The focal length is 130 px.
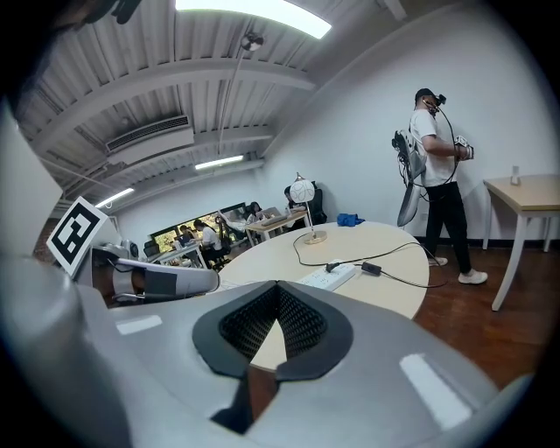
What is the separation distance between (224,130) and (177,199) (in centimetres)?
225.5

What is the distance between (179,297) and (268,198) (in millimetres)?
4035

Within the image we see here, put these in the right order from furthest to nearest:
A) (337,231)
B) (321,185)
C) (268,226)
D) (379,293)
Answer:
(321,185) → (268,226) → (337,231) → (379,293)

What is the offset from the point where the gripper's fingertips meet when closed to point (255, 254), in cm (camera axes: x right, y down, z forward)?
(-14.7, 15.6, 67.4)

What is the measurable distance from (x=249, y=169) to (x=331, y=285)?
13.556 feet

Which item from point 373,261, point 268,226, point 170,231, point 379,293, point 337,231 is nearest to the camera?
point 379,293

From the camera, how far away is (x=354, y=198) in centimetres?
176.9

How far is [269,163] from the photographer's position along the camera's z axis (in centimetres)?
332.6

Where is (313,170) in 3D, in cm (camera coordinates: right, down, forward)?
(59.9, -89.1, 224.5)

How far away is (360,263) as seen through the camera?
0.39 m

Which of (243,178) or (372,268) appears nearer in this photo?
(372,268)

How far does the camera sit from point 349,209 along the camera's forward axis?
6.243 feet

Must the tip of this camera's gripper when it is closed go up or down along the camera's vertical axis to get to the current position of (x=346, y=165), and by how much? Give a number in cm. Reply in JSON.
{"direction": "up", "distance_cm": 83.0}

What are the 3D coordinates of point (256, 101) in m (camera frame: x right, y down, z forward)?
(-0.405, -2.040, 1.812)

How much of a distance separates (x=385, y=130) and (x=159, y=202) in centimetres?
489.7

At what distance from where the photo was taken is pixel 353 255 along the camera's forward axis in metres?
0.45

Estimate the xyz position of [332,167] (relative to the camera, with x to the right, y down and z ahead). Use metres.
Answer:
(0.823, -0.818, 1.903)

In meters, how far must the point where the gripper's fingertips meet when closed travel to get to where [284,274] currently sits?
0.40

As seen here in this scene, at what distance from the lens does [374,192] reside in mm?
1492

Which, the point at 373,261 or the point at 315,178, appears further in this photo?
the point at 315,178

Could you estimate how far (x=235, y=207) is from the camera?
12.337 feet

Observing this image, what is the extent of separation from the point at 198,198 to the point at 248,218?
6.401 ft

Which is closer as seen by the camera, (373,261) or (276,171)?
(373,261)

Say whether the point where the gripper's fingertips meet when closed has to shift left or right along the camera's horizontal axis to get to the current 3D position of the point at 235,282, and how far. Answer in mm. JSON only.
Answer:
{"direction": "left", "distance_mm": 179}

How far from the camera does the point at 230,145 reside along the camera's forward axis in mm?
2897

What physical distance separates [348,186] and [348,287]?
1823mm

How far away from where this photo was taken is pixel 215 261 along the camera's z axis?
2331 millimetres
